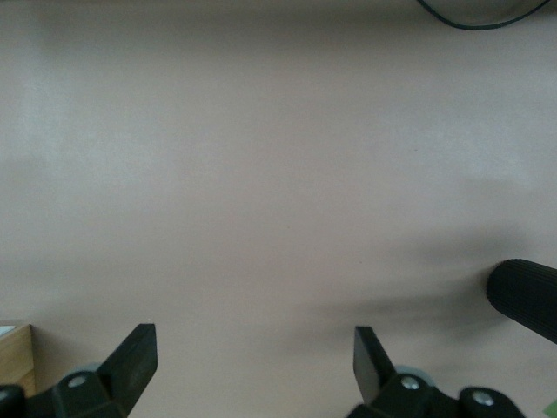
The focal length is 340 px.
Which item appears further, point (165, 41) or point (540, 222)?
point (540, 222)

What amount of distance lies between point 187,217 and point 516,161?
21.41 inches

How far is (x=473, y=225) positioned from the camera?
0.553 meters

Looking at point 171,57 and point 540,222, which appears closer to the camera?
point 171,57

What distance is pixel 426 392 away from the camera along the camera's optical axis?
10.1 cm

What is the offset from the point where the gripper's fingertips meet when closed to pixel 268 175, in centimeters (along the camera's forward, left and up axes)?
(37.5, 0.9, 11.5)

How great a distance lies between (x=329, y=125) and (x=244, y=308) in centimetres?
32.7

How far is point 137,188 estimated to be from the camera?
53.6cm

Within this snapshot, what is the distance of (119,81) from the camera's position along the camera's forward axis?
523 mm

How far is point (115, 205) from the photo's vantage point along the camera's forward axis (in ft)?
1.763

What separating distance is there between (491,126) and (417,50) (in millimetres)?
172

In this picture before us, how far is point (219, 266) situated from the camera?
54.8 centimetres

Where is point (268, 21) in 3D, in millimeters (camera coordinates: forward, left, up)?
(521, 19, 294)

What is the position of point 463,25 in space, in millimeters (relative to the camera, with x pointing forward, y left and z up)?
(526, -288, 291)

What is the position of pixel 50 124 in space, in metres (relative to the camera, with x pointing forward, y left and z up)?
(0.526, 0.363, 0.135)

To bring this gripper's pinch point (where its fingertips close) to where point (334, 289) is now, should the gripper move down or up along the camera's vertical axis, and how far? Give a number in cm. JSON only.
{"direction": "down", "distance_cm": 7.1}

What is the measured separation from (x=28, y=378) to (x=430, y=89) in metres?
0.799

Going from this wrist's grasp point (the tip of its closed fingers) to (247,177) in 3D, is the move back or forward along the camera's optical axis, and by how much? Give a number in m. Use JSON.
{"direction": "forward", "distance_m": 0.374}

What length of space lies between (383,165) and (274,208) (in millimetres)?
189

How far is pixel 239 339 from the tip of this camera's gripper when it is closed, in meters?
0.428

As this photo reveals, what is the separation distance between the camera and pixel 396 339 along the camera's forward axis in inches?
22.23

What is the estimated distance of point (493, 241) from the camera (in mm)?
556

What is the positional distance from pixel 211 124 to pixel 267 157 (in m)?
0.103

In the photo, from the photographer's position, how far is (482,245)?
0.556 m
